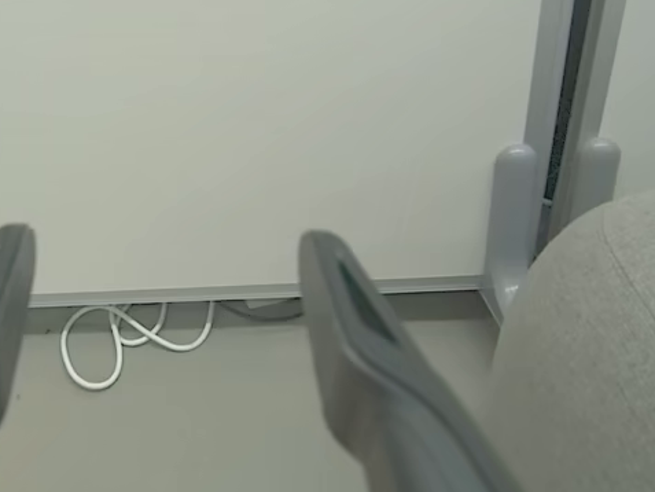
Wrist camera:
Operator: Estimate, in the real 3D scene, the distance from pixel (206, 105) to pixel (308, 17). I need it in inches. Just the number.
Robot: 5.2
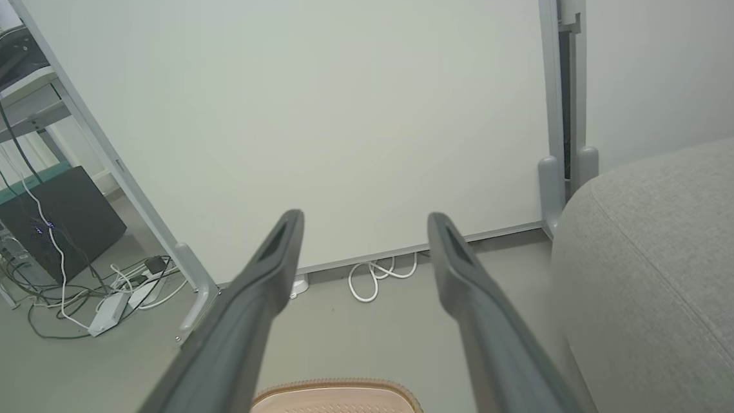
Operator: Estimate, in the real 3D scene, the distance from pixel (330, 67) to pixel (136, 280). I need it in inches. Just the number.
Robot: 47.3
